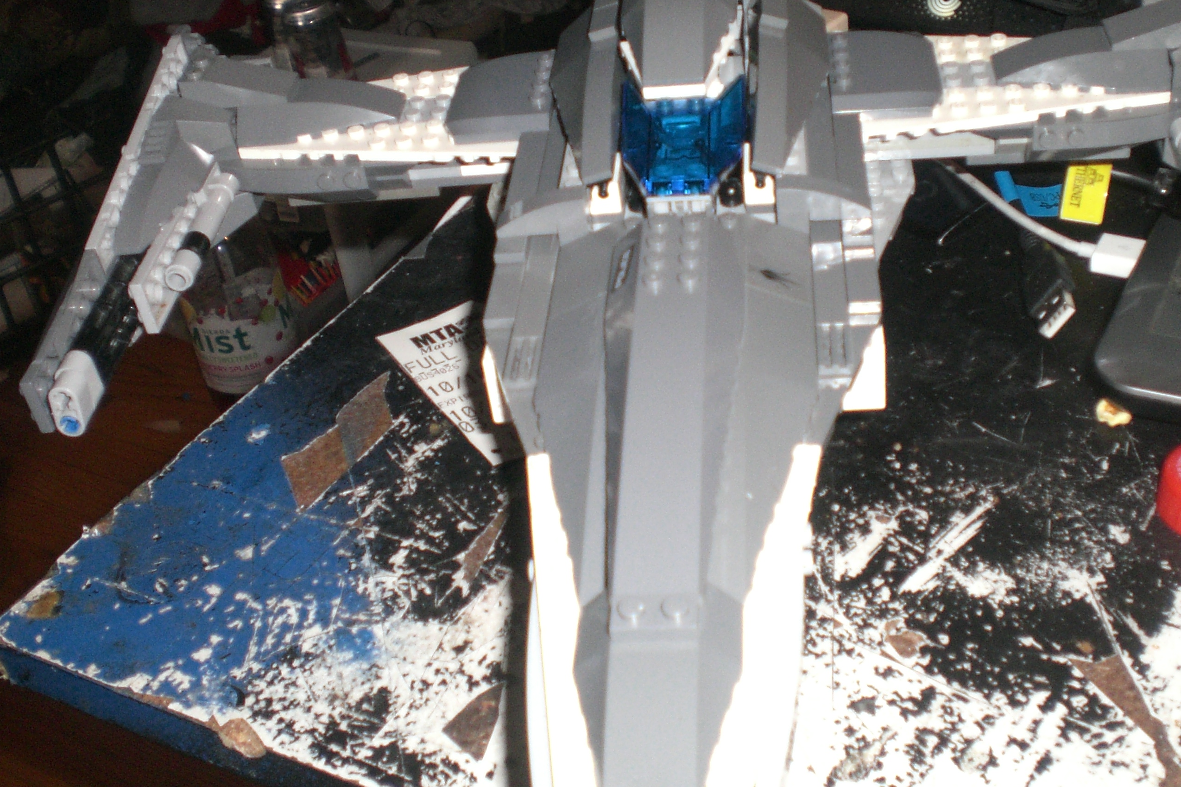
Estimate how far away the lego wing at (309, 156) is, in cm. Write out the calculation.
Opposite edges: (23, 379), (553, 57)
Actual span ≈ 17.2 cm
Span in the image = √((553 − 23)² + (379 − 57)²) = 620 px
Focal length ≈ 1560 px
Distance from the camera = focal length × actual span / span in the image = 1560 × 17.2 / 620 = 43.3 cm
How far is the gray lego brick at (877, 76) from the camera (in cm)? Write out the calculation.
Opposite edges: (829, 73), (939, 73)
Actual span ≈ 3.2 cm
Span in the image = 939 − 829 = 110 px
Distance from the camera = focal length × actual span / span in the image = 1560 × 3.2 / 110 = 45.4 cm
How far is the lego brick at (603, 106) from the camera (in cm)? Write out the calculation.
Opposite edges: (608, 28), (595, 183)
Actual span ≈ 4.4 cm
Span in the image = √((608 − 595)² + (183 − 28)²) = 156 px
Distance from the camera = focal length × actual span / span in the image = 1560 × 4.4 / 156 = 44.0 cm
